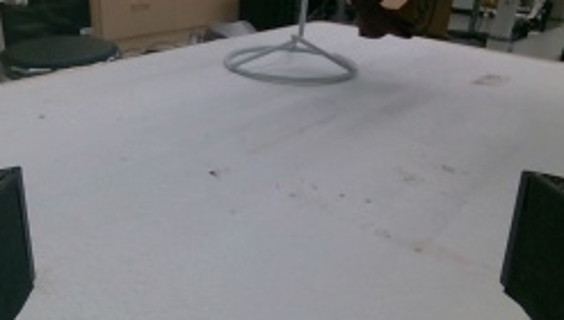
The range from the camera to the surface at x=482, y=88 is 49.6 cm.
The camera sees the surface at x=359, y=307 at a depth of 20.1 cm.
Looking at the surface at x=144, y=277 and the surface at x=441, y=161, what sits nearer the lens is the surface at x=144, y=277.
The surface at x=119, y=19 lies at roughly 287.5 cm from the camera.
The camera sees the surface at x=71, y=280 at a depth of 19.7 cm.
